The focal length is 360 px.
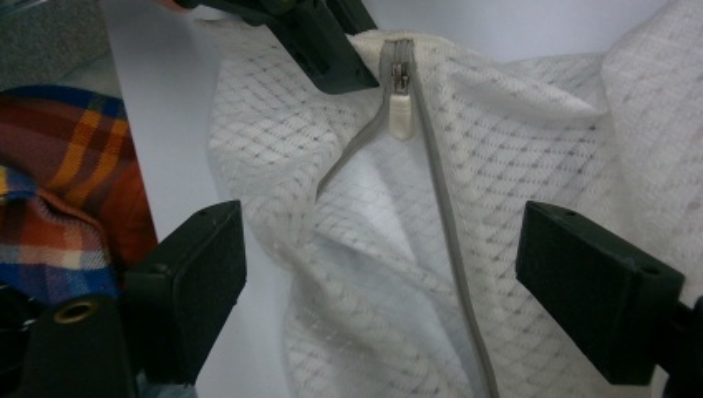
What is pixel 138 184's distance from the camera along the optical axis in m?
0.233

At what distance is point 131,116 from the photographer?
187 millimetres

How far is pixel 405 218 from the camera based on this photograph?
0.535 ft

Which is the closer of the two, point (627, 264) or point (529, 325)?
point (627, 264)

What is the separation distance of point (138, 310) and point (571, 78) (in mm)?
190

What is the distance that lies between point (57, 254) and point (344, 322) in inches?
6.98

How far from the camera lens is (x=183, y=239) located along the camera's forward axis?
76 millimetres

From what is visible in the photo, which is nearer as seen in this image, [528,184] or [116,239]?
[528,184]

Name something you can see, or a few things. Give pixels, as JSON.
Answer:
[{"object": "grey zipper", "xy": [448, 216]}]

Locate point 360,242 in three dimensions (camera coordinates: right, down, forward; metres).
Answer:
(0.005, 0.019, 0.159)

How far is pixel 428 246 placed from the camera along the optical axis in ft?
0.521

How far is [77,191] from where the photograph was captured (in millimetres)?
233

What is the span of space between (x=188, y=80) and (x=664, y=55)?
8.97 inches

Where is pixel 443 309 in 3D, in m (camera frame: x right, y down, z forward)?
(0.040, 0.047, 0.154)

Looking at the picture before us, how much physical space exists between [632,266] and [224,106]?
0.567ft

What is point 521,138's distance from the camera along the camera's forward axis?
16.2 cm

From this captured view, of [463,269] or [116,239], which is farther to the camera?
[116,239]

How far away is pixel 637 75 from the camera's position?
0.160m
